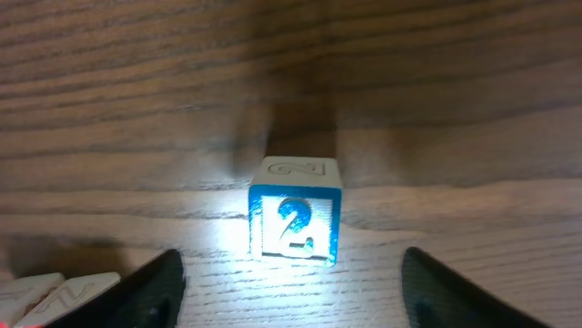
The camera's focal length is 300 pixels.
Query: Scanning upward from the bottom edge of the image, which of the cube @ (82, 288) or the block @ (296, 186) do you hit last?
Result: The block
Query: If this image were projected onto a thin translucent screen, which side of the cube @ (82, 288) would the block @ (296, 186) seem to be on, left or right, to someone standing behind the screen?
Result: Left
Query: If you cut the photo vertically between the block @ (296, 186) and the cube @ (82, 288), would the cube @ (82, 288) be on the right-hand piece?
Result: No
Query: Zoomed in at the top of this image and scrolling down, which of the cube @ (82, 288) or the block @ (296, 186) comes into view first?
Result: The block
